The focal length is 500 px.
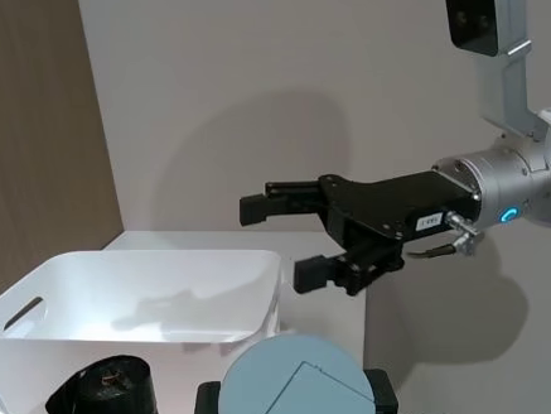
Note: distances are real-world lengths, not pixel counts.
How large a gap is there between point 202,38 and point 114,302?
18.45 inches

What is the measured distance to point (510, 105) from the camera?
32.7cm

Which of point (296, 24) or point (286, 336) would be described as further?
point (296, 24)

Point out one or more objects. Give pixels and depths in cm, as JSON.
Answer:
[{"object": "pale blue-grey lid", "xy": [291, 412], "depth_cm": 15.4}]

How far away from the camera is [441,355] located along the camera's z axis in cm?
101.2

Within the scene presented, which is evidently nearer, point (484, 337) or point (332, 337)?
point (332, 337)

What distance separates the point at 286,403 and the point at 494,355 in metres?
0.978

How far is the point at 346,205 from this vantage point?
317 millimetres

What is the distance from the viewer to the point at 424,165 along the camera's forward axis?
0.873 metres

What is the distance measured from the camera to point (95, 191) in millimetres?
911

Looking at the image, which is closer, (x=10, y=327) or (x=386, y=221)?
(x=386, y=221)

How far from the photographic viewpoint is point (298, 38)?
2.728 feet

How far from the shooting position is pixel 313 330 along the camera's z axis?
2.094 feet

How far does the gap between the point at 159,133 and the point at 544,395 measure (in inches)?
37.01

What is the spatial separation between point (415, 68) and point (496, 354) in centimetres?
59.3

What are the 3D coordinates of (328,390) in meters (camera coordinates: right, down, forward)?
(0.017, 0.059, 0.158)

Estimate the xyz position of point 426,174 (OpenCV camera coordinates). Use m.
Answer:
(0.109, -0.023, 0.360)

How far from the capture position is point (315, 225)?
94.2 centimetres
